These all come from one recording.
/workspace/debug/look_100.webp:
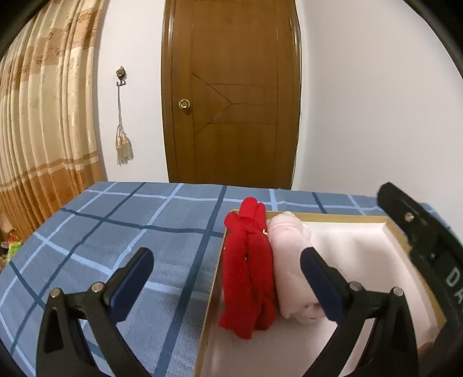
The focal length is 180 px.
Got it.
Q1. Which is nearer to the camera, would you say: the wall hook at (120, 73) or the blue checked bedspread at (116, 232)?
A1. the blue checked bedspread

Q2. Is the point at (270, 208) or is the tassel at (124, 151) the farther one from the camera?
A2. the tassel at (124, 151)

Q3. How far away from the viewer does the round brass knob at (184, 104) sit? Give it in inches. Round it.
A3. 36 inches

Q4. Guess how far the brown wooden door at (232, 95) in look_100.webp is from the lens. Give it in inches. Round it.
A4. 37 inches

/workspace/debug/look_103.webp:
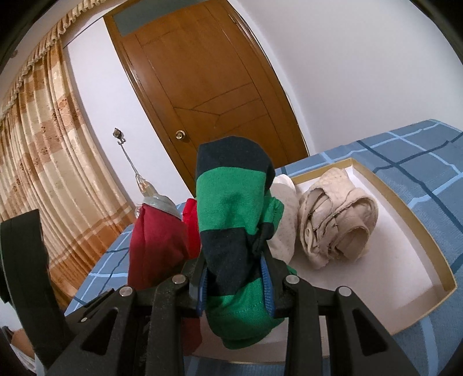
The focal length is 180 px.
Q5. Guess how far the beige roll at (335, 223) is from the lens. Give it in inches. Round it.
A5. 5 inches

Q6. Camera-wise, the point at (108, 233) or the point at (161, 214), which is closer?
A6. the point at (161, 214)

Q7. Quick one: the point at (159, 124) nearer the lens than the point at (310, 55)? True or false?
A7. false

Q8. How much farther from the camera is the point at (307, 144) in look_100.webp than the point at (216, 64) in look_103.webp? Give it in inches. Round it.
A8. 10 inches

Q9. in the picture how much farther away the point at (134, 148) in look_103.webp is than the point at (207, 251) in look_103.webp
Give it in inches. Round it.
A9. 37 inches

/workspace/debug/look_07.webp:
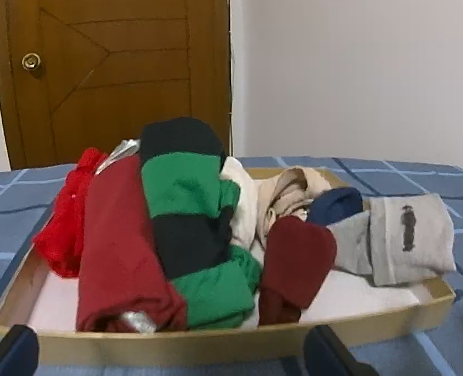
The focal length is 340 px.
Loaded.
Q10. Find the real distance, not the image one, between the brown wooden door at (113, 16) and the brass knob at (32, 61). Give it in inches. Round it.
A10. 13 inches

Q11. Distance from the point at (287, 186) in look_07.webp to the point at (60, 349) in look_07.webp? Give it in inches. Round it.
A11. 8 inches

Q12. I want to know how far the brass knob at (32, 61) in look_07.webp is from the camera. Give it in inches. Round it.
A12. 38 inches

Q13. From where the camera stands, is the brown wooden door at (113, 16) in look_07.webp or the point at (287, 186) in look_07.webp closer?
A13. the point at (287, 186) in look_07.webp

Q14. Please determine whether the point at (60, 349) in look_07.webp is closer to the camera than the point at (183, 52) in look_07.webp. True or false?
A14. true

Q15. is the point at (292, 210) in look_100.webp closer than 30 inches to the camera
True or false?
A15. true

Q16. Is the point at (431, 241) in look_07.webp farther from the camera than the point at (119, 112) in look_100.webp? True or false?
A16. false

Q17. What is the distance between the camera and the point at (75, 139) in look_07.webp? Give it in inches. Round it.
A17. 45 inches

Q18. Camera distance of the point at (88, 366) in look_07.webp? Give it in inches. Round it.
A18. 6 inches

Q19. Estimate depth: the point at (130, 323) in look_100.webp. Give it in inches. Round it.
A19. 5 inches

